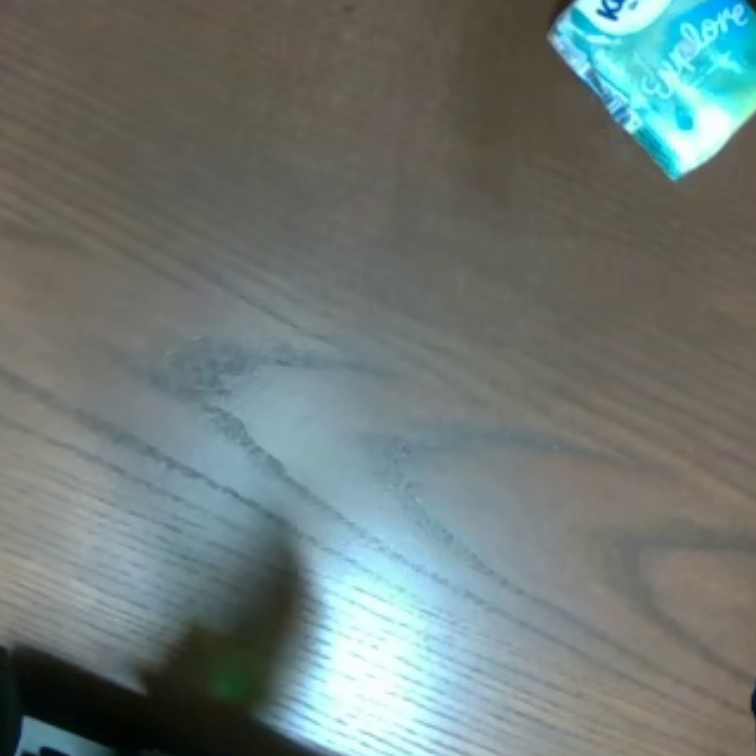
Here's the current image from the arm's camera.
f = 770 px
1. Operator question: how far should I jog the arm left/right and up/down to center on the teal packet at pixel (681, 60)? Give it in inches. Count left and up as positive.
[-4, 3]
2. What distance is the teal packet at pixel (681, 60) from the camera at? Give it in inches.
11
